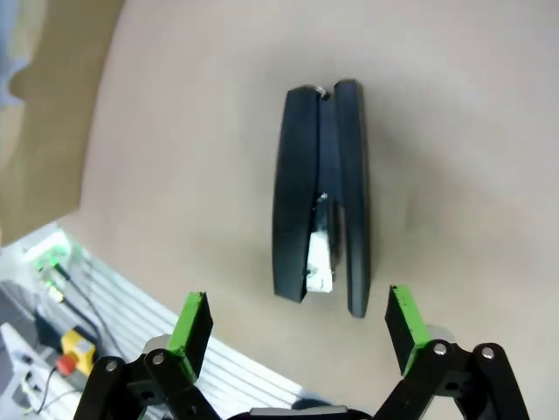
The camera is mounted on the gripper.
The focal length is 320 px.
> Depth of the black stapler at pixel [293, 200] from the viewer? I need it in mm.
It's about 155 millimeters away.
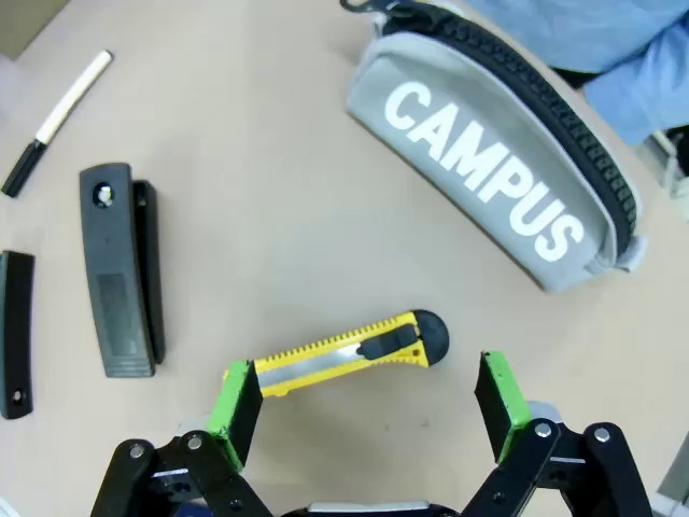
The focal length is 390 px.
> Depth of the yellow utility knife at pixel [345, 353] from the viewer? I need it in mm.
It's about 239 millimeters away.
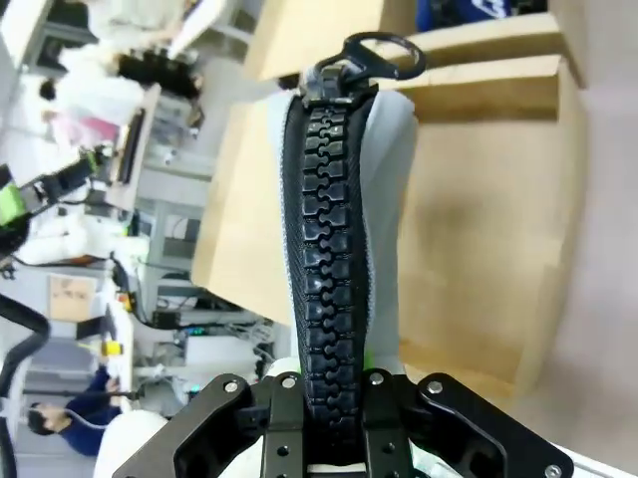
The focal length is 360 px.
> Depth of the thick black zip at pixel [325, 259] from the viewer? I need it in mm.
It's about 101 millimeters away.
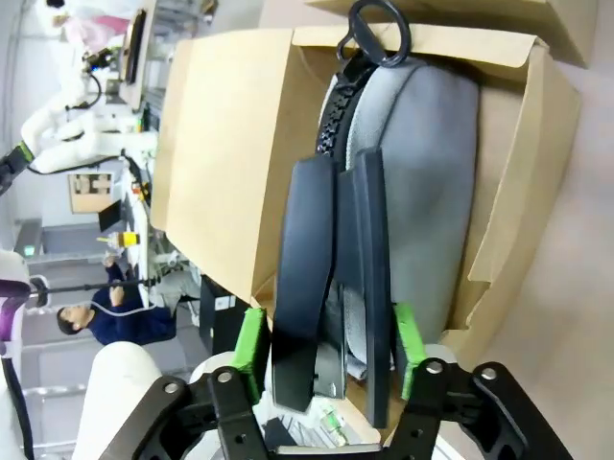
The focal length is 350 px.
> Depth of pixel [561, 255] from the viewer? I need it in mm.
It's about 171 millimeters away.
